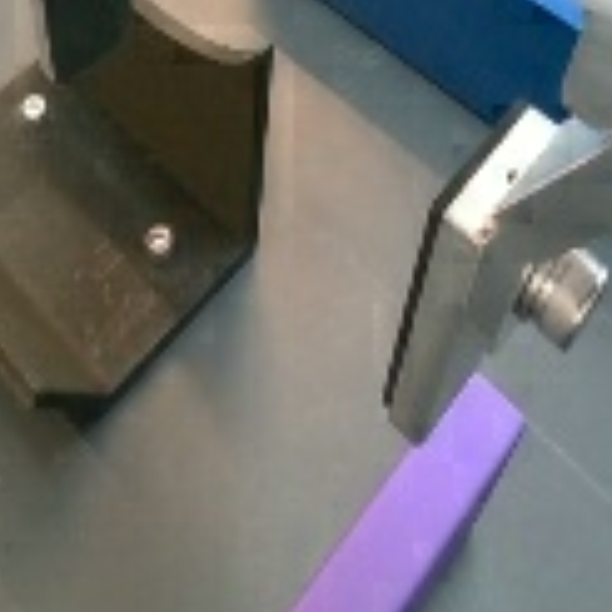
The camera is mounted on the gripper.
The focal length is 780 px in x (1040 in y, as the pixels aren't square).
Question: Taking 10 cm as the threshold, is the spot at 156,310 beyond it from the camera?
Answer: Yes

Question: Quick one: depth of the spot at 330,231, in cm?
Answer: Roughly 31.4 cm

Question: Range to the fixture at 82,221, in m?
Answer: Roughly 0.292 m

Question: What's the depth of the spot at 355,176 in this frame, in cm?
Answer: Roughly 32.9 cm

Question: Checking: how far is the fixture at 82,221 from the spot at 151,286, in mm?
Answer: Roughly 36 mm

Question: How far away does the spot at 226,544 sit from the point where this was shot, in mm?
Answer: Roughly 248 mm

